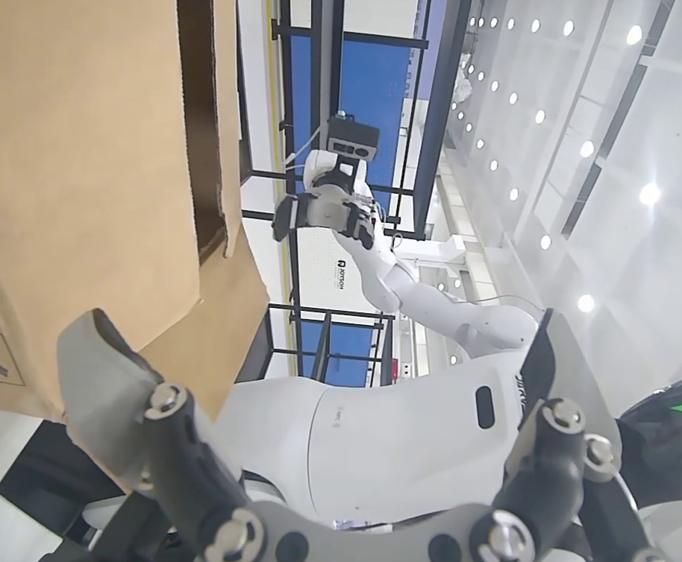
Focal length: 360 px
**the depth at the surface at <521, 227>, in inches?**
197 inches

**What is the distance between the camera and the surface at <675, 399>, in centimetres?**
44 centimetres

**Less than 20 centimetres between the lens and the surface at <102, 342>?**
yep

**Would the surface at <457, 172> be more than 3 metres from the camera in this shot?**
yep

